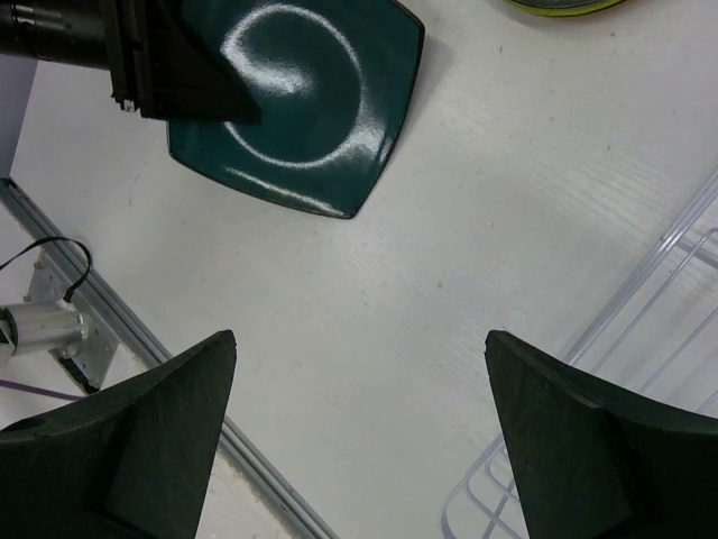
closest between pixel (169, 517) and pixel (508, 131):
Pixel (169, 517).
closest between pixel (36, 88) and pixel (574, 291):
Pixel (574, 291).
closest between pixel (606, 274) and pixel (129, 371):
Pixel (606, 274).
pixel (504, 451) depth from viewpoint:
34.8 cm.
